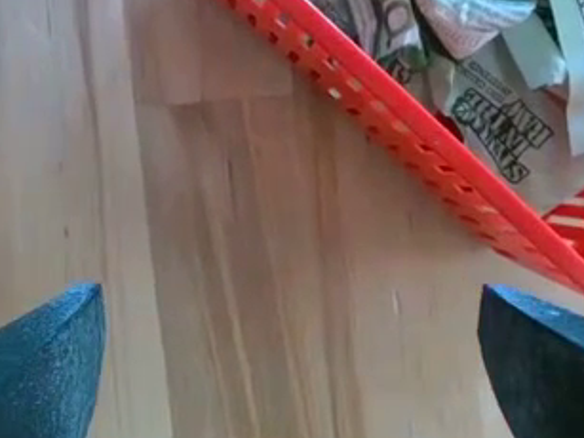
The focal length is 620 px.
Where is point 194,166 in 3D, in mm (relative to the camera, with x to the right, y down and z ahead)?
(-27, -14, 165)

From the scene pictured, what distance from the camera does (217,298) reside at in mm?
166

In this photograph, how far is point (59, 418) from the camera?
3.30 inches

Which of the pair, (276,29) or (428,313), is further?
(428,313)

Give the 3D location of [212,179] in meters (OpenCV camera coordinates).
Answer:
(-0.022, -0.011, 0.166)

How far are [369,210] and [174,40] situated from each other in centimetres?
7.2

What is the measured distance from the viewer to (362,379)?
17.5cm

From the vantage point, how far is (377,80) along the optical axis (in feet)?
0.399

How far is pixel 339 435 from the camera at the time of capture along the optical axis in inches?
6.83

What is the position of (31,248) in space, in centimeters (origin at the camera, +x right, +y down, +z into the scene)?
(-6.8, 0.8, 15.5)

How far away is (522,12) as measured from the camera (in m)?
0.146

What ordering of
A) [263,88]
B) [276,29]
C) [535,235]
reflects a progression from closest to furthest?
[535,235], [276,29], [263,88]

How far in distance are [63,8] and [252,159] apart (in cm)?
6.4

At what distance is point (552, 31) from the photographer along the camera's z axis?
15.5 centimetres

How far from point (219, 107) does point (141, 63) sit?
2.4 cm

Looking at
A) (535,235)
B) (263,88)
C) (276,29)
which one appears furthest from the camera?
(263,88)

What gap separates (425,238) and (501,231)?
1.31 inches

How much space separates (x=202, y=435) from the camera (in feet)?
0.540

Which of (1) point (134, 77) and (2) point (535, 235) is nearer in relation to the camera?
(2) point (535, 235)

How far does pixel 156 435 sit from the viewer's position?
0.162m

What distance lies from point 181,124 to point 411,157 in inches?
2.41

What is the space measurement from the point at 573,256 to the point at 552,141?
0.179ft

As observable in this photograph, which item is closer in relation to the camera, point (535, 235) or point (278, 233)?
point (535, 235)
